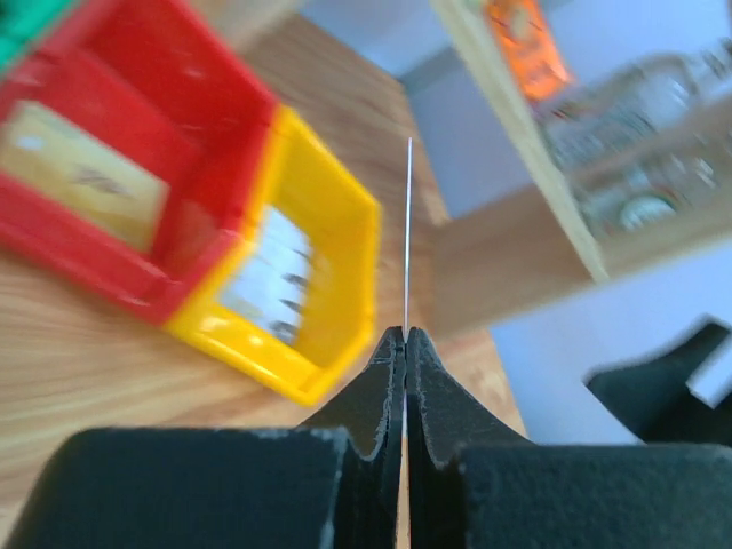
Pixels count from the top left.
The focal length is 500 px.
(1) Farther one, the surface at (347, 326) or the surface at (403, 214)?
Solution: The surface at (403, 214), I'd say.
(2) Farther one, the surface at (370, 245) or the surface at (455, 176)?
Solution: The surface at (455, 176), I'd say.
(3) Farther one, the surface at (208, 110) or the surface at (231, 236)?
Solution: The surface at (208, 110), I'd say.
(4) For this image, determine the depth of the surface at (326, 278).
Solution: Somewhere near 16.1 in.
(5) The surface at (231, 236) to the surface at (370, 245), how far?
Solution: Just about 5.7 in.
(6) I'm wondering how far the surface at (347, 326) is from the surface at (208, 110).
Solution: Around 7.3 in.
